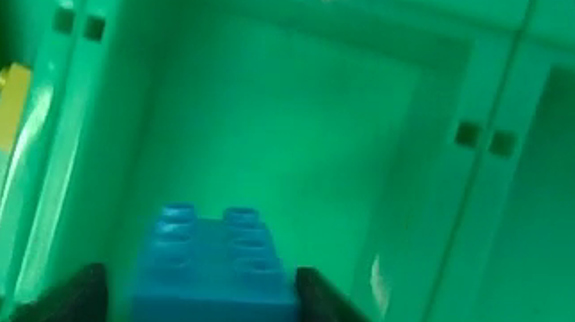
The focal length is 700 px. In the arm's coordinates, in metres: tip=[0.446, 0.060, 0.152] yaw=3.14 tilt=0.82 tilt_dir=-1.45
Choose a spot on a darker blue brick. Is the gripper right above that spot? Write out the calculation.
Darker blue brick: pixel (212, 308)
Going straight down, the gripper lands at: (197, 284)
Offset right in the image ~ 0.006 m
Offset up in the image ~ 0.000 m
Image right, in the arm's axes = (cos(yaw), sin(yaw)) = (cos(3.14), sin(3.14)) = (-1.000, 0.002)
Image up, in the arm's axes = (-sin(yaw), cos(yaw)) = (-0.002, -1.000)
Move = offset right * image right + offset up * image up = 0.006 * (-1.000, 0.002) + 0.000 * (-0.002, -1.000) = (-0.006, 0.000) m
New position = tip + move = (0.446, 0.060) + (-0.006, 0.000) = (0.440, 0.060) m
Distance to move = sqrt((-0.006)**2 + 0.000**2) = 0.006 m
Lined up (within 0.02 m)? 0.006 < 0.02, so yes
